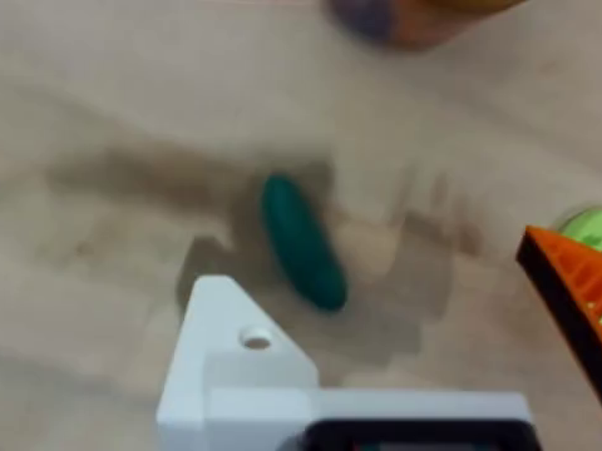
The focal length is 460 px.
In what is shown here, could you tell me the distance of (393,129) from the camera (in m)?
0.309

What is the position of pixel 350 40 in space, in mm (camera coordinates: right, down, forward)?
(32, -120, 297)

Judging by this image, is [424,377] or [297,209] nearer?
[297,209]

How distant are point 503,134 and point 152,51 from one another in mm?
243

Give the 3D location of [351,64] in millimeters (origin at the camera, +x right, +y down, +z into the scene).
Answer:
(33, -105, 299)

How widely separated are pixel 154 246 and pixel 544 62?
0.302 metres

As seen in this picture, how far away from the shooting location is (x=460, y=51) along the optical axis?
315 millimetres

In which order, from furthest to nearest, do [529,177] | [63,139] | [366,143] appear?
[529,177]
[366,143]
[63,139]

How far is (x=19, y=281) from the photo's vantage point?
0.864 feet

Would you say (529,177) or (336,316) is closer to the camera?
(336,316)

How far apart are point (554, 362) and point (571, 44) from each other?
0.789 feet

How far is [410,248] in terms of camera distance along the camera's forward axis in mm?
317

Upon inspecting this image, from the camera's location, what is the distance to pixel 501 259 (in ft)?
1.094

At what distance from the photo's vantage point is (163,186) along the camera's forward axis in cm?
27.8

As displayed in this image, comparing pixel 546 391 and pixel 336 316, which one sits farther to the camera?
pixel 546 391

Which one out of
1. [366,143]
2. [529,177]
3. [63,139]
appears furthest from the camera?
[529,177]

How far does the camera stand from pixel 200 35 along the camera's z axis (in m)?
0.277

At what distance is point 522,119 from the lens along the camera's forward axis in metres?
0.331

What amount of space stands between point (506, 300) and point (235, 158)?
22.2 cm

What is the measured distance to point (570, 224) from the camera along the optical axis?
13.28 inches

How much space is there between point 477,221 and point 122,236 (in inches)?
9.44

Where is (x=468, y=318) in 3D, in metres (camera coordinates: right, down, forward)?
(0.122, 0.068, 0.329)

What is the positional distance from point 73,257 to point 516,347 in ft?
1.022
